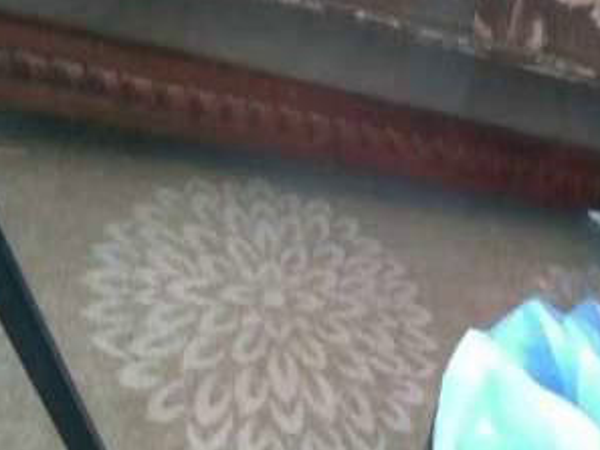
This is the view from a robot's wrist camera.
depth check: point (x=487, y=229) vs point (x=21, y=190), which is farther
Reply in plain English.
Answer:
Checking point (x=487, y=229) against point (x=21, y=190), the farther from the camera turns out to be point (x=487, y=229).
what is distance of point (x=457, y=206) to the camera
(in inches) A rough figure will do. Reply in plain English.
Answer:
The scene depth at point (x=457, y=206) is 46 inches.
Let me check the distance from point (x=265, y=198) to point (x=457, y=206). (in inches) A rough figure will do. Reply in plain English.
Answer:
The 3D distance between point (x=265, y=198) and point (x=457, y=206) comes to 14 inches.
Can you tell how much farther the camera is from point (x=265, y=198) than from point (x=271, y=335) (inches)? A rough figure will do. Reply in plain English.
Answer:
The distance from the camera to point (x=265, y=198) exceeds that to point (x=271, y=335) by 8 inches.
